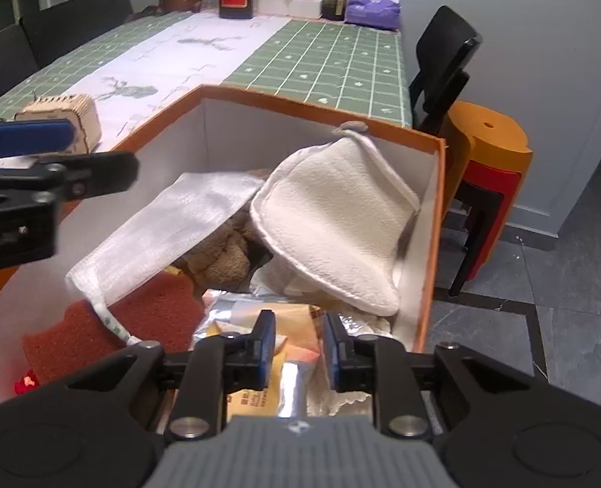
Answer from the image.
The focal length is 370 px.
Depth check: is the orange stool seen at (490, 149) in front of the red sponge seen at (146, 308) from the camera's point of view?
nope
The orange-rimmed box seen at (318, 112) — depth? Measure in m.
approx. 0.281 m
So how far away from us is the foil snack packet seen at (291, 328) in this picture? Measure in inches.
approx. 7.8 in
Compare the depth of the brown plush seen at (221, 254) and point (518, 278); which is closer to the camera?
the brown plush seen at (221, 254)
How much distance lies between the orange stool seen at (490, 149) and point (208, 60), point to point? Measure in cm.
approx. 70.2 cm
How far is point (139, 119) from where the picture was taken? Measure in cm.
approx. 47.0 cm
